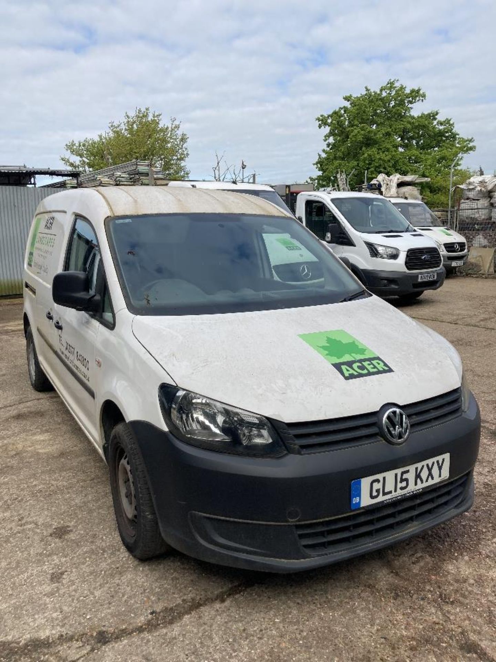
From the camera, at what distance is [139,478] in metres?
2.52

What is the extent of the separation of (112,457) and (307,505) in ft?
3.62

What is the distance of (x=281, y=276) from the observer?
3.48 m

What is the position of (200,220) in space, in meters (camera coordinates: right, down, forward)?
(-0.29, -0.67, 3.54)

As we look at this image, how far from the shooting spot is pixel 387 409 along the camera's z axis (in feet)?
7.79

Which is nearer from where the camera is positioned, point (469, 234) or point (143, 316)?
point (143, 316)

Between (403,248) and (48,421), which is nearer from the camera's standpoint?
(48,421)

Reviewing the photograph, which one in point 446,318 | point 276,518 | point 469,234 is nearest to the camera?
point 276,518

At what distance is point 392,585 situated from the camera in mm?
2527

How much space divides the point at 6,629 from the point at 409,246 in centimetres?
937

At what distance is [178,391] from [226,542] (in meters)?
0.62

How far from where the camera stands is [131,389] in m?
2.60

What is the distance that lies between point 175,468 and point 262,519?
390mm

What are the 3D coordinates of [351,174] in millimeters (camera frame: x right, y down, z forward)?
(8550, -12832, 48031)

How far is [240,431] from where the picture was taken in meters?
2.24

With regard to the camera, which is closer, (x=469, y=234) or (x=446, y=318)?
(x=446, y=318)

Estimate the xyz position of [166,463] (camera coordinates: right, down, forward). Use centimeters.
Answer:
(-33, 53, 233)

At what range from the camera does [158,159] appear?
138 feet

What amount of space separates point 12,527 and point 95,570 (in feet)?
2.28

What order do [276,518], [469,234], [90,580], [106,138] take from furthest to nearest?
1. [106,138]
2. [469,234]
3. [90,580]
4. [276,518]

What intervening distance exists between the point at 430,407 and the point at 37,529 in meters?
2.10

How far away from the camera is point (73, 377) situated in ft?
12.1

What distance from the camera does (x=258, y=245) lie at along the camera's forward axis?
358 cm
